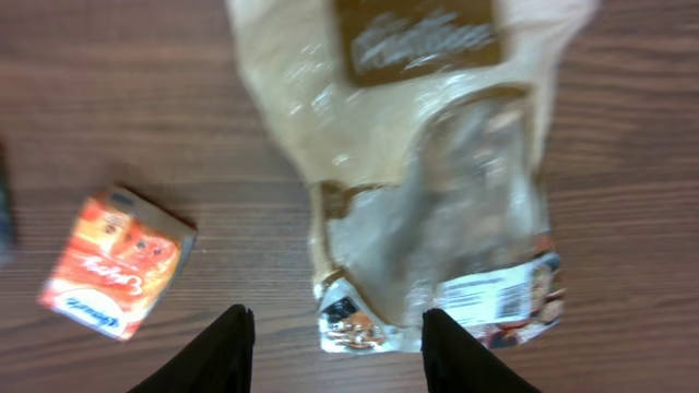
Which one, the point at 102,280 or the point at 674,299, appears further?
the point at 674,299

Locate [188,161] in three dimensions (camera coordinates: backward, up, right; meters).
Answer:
(-0.189, 0.018, -0.084)

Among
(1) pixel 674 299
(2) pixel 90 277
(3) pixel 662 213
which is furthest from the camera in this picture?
(1) pixel 674 299

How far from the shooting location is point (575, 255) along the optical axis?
219 mm

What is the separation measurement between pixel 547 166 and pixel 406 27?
0.354 ft

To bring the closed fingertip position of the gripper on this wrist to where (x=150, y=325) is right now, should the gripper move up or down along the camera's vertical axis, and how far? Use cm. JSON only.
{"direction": "down", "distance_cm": 5.3}

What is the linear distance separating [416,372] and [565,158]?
17.8 centimetres

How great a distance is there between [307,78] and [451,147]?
0.08 metres

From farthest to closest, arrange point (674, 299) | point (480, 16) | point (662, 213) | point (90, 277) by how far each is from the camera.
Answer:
point (674, 299), point (662, 213), point (90, 277), point (480, 16)

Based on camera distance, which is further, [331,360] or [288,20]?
[331,360]

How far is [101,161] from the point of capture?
0.19m

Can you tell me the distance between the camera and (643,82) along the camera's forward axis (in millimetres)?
176

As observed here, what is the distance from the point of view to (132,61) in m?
0.17

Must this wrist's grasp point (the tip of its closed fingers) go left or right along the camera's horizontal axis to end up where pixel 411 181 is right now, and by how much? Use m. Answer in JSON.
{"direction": "right", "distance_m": 0.034}

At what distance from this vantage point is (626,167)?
19.5 centimetres

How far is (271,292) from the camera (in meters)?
0.23

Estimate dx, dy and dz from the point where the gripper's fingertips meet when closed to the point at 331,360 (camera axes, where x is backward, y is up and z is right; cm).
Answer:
(-15.7, -8.4, -1.0)

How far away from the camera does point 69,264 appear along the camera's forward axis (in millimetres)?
181

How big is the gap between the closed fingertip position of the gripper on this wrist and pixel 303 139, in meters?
0.11

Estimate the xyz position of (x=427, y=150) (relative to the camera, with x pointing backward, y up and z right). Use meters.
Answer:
(-0.178, 0.023, 0.041)

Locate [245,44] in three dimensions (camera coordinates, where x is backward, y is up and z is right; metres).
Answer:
(-0.166, 0.071, -0.047)

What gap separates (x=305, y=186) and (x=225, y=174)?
0.143 feet

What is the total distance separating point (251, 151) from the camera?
18.7cm

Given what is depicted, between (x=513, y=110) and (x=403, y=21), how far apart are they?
0.07 metres

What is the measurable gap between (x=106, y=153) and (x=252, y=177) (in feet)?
0.25

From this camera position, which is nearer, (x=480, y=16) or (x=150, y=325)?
(x=480, y=16)

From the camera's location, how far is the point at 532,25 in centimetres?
16.4
